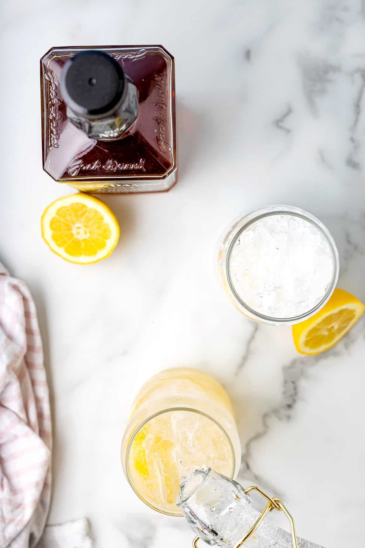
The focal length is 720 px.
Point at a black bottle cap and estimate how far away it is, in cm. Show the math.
Position in the image: (92, 82)
Edge pixels: (84, 115), (99, 51)
Size in pixels = sqrt((99 - 84)^2 + (115 - 51)^2) = 66 px
True size: about 3.2 cm
Distance = focal length * true size / size in pixels = 720 * 3.2 / 66 = 34.9 cm
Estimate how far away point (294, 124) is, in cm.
52.5
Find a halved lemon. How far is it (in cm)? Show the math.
Position in the image: (80, 228)
Edge pixels: (42, 215), (117, 241)
Size in pixels = sqrt((117 - 42)^2 + (241 - 215)^2) = 79 px
True size: about 5.5 cm
Distance = focal length * true size / size in pixels = 720 * 5.5 / 79 = 50.1 cm
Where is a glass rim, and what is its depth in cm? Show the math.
Position in the image: (147, 421)
Edge pixels: (130, 484), (234, 417)
Size in pixels = sqrt((234 - 130)^2 + (484 - 417)^2) = 124 px
True size: about 7.9 cm
Distance = focal length * true size / size in pixels = 720 * 7.9 / 124 = 45.9 cm
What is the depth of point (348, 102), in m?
0.53
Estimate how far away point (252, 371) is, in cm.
53.2
